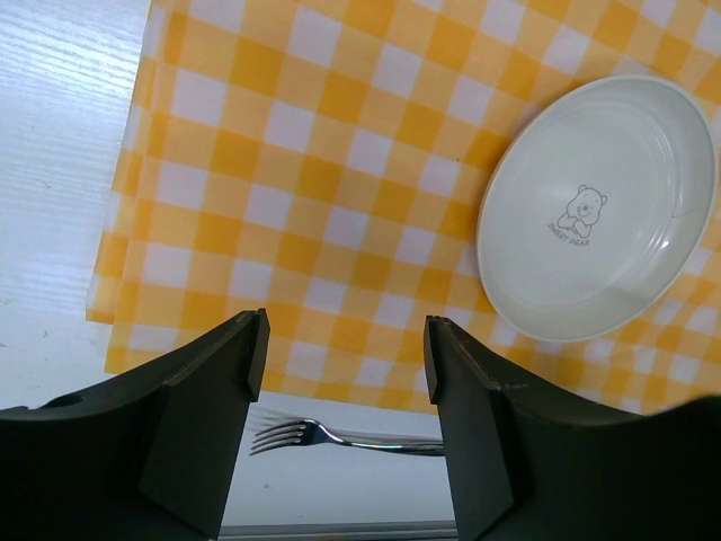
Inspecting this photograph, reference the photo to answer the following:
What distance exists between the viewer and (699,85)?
1.036 ft

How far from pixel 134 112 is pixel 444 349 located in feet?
0.712

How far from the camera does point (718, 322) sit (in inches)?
16.25

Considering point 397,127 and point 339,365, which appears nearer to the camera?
point 397,127

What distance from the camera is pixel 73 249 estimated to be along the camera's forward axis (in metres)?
0.265

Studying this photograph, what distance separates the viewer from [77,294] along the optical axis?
0.903 ft

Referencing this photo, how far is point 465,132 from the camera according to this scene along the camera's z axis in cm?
28.9

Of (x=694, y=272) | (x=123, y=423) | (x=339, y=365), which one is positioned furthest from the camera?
(x=694, y=272)

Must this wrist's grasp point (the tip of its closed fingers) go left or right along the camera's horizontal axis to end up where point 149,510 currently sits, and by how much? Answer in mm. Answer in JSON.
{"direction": "left", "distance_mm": 31}

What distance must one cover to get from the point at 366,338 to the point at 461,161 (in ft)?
0.462

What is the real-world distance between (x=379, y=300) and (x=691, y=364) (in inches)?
12.90

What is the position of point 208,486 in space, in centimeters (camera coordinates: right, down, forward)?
(-3.6, 5.0, 10.4)

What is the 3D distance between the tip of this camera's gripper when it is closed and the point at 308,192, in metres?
0.150

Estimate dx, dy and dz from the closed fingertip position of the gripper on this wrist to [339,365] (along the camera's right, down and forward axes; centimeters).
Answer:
(-0.9, 5.0, 17.6)

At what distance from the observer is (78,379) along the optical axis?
0.296 m

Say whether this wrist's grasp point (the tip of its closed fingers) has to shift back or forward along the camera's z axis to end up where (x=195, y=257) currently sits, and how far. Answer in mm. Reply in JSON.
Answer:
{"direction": "forward", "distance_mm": 127}

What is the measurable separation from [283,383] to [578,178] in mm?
262

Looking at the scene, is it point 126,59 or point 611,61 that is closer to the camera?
point 126,59

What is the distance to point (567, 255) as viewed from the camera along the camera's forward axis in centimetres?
34.7

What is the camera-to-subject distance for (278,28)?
24.0 centimetres

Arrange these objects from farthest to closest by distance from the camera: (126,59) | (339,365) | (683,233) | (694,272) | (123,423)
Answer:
1. (694,272)
2. (683,233)
3. (339,365)
4. (126,59)
5. (123,423)

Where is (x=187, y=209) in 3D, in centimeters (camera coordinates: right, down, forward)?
(-10.4, -3.9, 26.6)

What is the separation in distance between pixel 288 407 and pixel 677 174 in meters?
0.350

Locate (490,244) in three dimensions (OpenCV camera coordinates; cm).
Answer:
(9.4, -2.2, 32.0)

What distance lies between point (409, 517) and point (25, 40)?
18.35 inches

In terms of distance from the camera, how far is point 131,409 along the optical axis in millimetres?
70

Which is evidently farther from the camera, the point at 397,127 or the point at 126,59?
the point at 397,127
